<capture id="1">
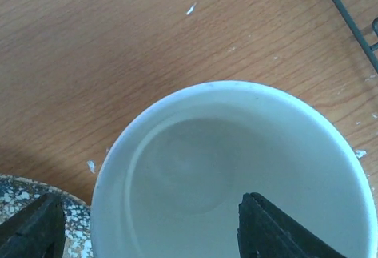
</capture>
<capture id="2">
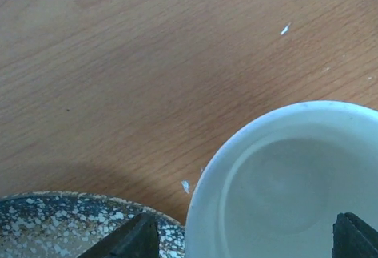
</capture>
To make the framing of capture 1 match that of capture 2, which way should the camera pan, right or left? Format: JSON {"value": "left"}
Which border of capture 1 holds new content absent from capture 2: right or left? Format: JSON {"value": "right"}
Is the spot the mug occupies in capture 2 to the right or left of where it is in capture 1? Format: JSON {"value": "right"}
